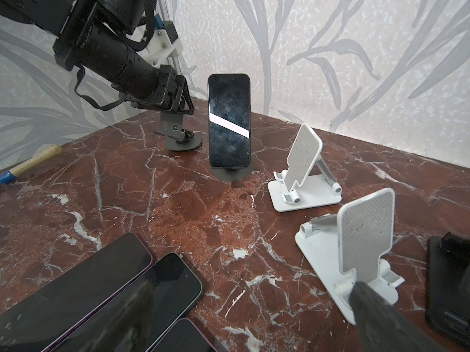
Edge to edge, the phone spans 70 millimeters.
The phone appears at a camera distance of 336 millimeters.
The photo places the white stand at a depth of 271 millimeters.
